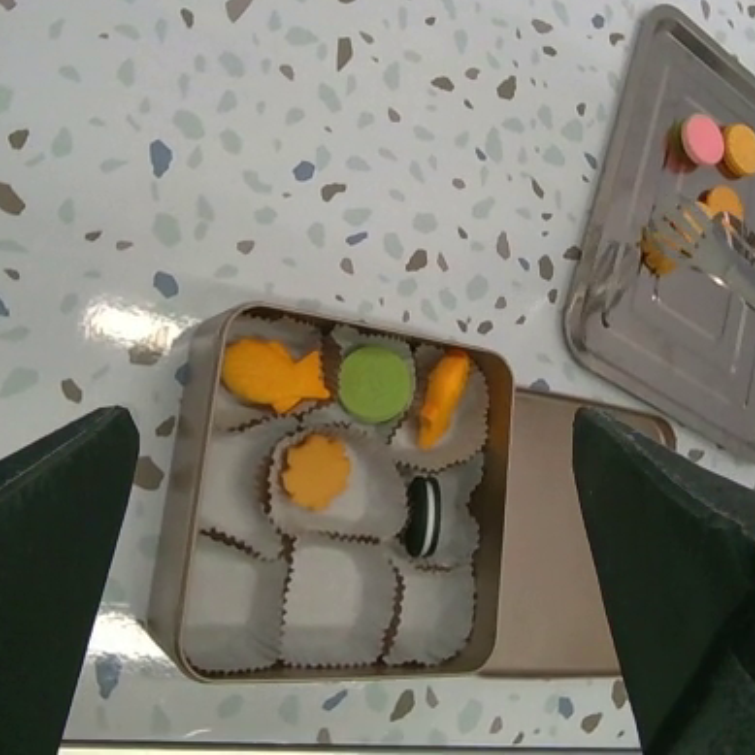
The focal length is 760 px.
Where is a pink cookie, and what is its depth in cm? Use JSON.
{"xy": [701, 138], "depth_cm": 64.7}
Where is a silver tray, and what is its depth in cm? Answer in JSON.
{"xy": [676, 338], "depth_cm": 61.6}
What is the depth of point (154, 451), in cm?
40.4
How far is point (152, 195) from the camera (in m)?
0.426
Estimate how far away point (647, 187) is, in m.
0.625
